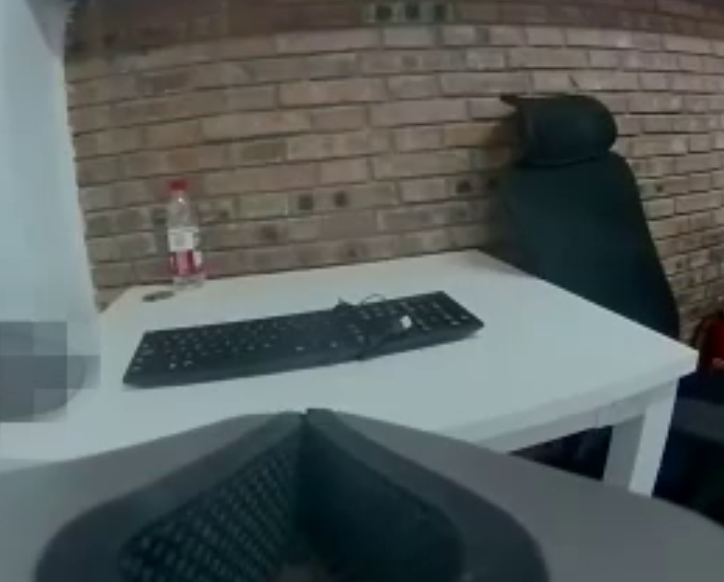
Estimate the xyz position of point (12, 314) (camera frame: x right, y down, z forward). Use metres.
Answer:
(-0.630, 0.068, 0.630)

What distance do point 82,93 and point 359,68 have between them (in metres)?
0.622

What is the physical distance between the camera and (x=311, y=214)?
2.968 ft

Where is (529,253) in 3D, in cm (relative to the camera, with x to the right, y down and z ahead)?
(30.2, -6.1, 74.4)

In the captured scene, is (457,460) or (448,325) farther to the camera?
(448,325)

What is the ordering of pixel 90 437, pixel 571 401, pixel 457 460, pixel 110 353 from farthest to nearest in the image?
pixel 110 353, pixel 571 401, pixel 90 437, pixel 457 460

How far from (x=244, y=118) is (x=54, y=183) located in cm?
42.8

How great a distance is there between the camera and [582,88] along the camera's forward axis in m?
0.946

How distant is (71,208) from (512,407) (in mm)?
904

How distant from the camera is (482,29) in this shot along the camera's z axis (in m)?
0.859

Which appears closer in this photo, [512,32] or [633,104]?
[512,32]

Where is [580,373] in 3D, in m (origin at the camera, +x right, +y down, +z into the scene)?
(0.233, 0.093, 0.441)

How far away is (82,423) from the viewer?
382mm

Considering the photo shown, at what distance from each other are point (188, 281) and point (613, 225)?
920 millimetres

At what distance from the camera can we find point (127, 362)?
0.523 metres

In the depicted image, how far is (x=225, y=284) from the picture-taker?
2.852 ft

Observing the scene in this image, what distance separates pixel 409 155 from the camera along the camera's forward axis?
0.909 metres

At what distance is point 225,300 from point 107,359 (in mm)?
264

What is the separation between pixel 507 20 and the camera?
86.4 centimetres

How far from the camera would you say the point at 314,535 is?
4.22 inches

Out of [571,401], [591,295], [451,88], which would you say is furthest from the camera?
[451,88]

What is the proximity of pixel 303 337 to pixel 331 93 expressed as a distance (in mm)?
570

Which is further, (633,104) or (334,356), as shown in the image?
(633,104)
